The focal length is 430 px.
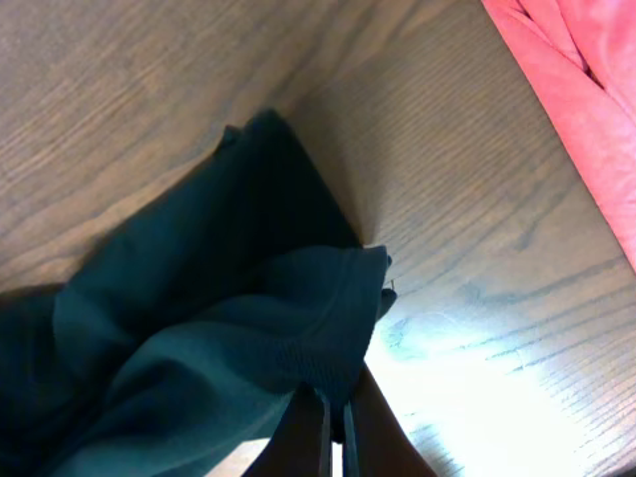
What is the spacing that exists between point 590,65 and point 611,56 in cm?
1.7

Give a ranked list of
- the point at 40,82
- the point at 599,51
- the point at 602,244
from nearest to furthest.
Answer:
the point at 599,51
the point at 602,244
the point at 40,82

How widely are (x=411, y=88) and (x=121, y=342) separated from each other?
0.999ft

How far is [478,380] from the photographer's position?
337 millimetres

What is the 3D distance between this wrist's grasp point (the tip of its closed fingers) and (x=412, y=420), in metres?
0.289

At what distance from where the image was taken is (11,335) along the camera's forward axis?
0.378 meters

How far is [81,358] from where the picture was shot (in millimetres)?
369

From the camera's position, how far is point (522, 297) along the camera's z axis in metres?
0.321

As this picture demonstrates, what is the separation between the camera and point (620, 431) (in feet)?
1.078

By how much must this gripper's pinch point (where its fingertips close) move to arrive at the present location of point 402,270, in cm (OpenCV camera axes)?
(6.2, -0.9, 23.6)

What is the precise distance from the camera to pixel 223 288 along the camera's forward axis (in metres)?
0.350

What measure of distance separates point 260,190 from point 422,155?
12.5cm

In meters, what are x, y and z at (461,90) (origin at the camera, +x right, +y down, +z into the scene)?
(0.103, -0.106, 0.303)

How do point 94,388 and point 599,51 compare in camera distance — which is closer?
point 599,51

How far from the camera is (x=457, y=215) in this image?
318 millimetres

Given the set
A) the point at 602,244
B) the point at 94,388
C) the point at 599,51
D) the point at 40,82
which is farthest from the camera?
the point at 94,388

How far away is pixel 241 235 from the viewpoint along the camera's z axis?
344 millimetres

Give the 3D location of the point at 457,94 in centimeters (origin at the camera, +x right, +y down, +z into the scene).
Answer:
(10.0, -10.3, 30.4)

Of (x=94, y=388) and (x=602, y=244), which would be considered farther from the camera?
(x=94, y=388)

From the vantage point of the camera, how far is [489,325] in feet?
1.077

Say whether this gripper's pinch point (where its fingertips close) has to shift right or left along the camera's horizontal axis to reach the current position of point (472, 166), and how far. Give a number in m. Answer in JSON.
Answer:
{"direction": "right", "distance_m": 0.110}

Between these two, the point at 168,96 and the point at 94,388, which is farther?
the point at 94,388

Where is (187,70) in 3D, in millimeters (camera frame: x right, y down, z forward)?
(-98, -126, 326)

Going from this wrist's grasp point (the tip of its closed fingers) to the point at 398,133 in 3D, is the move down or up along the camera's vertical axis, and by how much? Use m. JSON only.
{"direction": "up", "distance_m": 0.112}

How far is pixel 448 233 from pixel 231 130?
0.599 ft

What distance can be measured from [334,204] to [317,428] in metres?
0.265

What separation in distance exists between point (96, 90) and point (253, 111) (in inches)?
4.97
